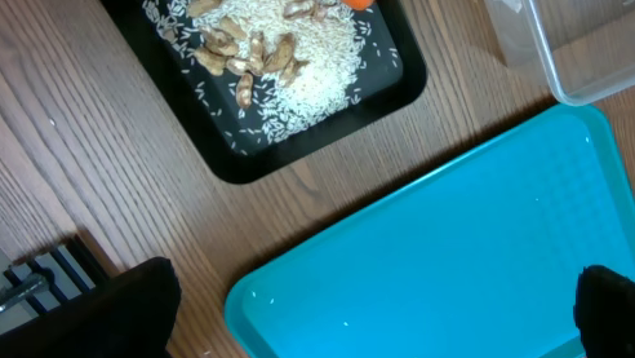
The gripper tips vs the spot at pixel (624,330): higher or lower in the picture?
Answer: Higher
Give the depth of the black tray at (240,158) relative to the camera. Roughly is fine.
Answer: 0.36 metres
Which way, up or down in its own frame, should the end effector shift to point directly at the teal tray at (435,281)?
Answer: Down
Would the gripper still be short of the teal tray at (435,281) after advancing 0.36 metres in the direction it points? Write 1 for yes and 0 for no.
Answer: 0
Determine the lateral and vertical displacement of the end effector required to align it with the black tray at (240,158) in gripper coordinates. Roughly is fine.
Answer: Left 0.12 metres / down 0.10 metres
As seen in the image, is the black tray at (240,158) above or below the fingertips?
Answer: Above
